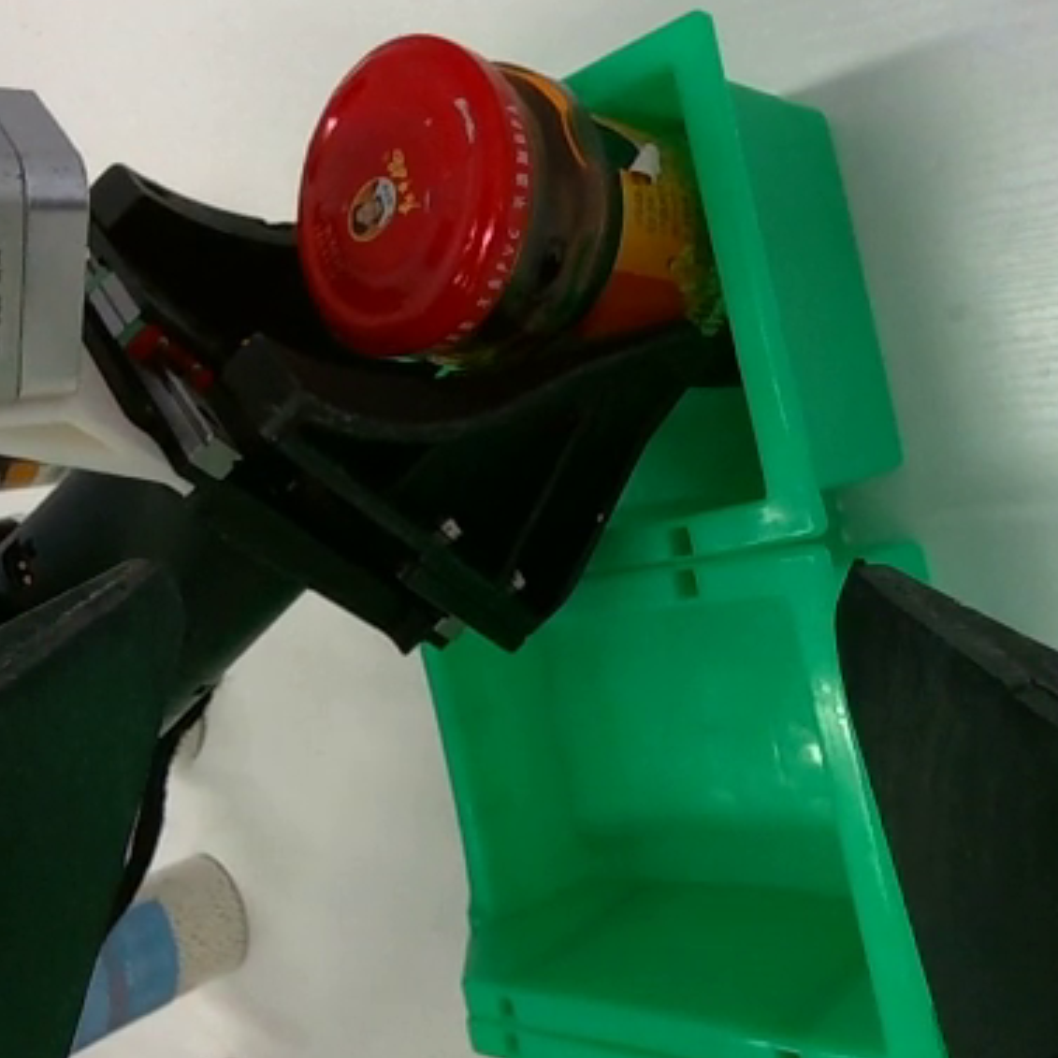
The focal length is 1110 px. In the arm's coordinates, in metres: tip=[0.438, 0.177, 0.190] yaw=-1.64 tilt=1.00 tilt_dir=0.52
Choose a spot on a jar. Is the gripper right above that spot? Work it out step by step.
Jar: at (484, 220)
Where the gripper would land: (981, 459)
Gap right in the image ≈ -0.048 m
Gap up in the image ≈ 0.055 m
Image right, in the arm's axes = (cos(yaw), sin(yaw)) = (cos(-1.64), sin(-1.64)) = (-0.069, -0.998)
Image up, in the arm's axes = (-sin(yaw), cos(yaw)) = (0.998, -0.069)
Move = gap right × image right + gap up × image up = -0.048 × (-0.069, -0.998) + 0.055 × (0.998, -0.069) = (0.058, 0.044) m
Goal = tip + move = (0.438, 0.177) + (0.058, 0.044) = (0.496, 0.221) m
Length of the move = √(0.058² + 0.044²) = 0.073 m
Lined up (within 0.02 m)? 0.073 ≥ 0.02, so no
